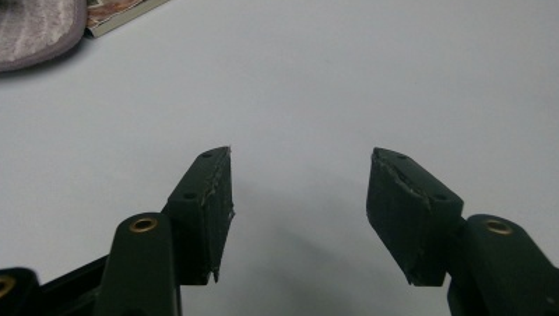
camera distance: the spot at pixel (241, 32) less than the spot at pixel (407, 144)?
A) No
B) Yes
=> A
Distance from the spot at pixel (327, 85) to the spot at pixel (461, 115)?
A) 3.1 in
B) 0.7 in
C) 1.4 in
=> A
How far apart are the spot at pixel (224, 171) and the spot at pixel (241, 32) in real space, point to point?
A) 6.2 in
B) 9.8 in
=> A
